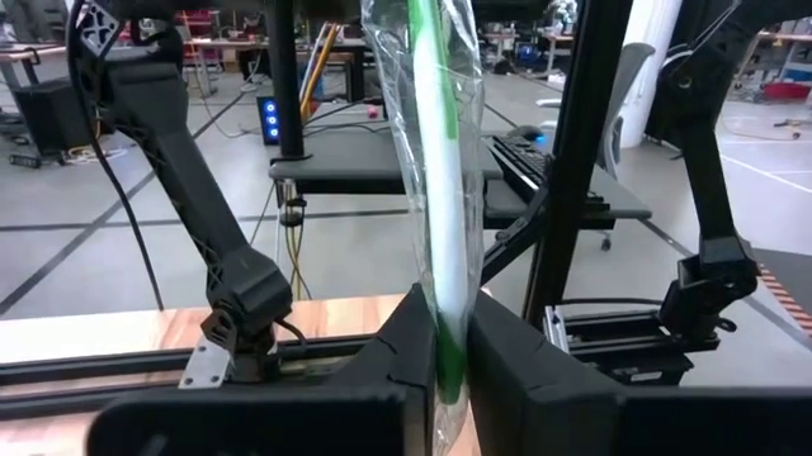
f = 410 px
The distance from the gripper fingertips to the wrapped toothbrush at <440, 152> is what?
[a] 4 cm [b] 7 cm [c] 2 cm
Answer:
a
